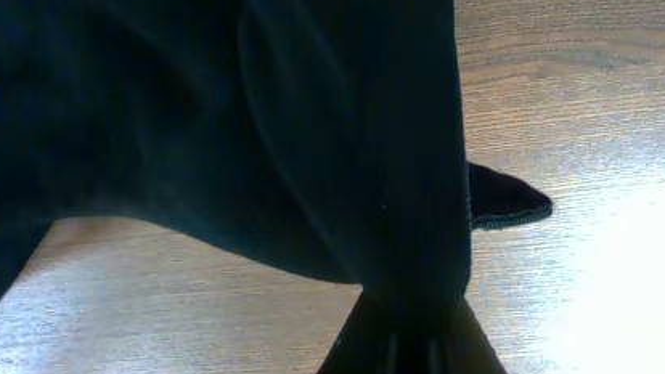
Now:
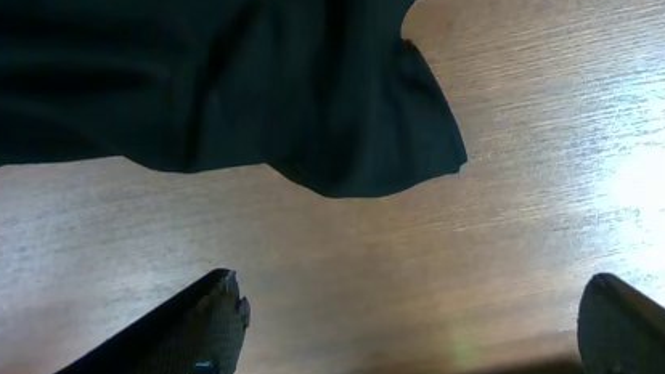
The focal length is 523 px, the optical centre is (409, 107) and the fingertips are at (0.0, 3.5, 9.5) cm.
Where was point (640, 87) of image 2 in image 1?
[654, 241]
